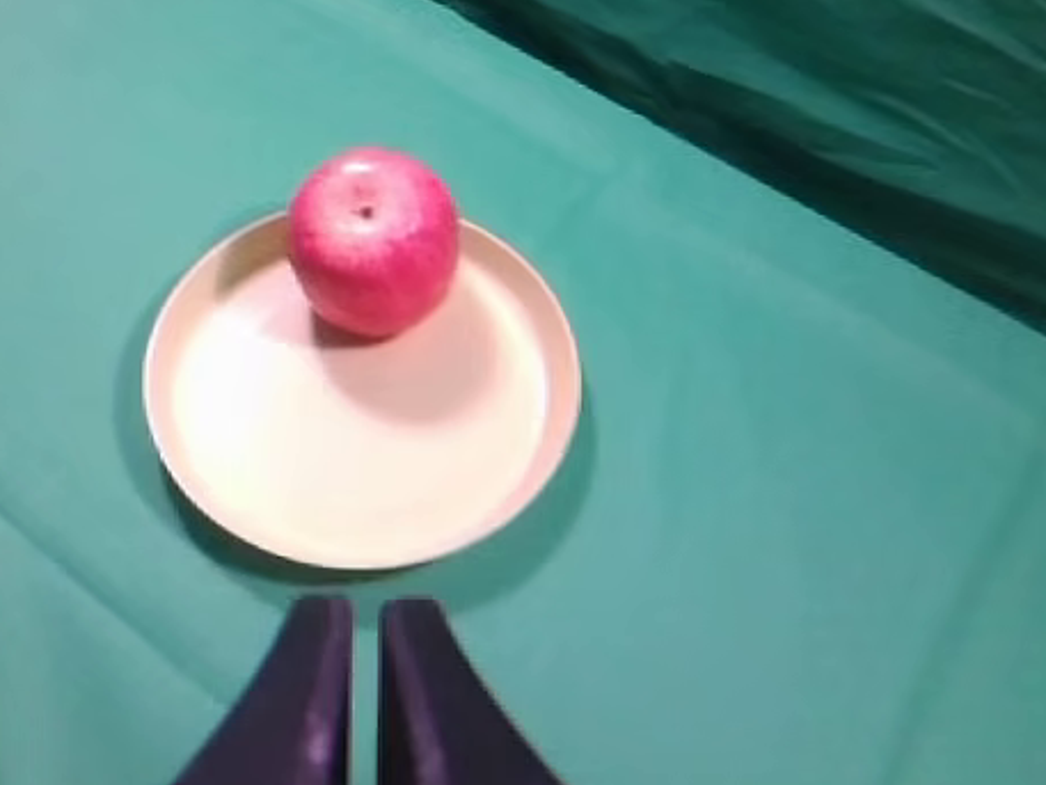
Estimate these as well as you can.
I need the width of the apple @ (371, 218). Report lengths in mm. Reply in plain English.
Maybe 70 millimetres.
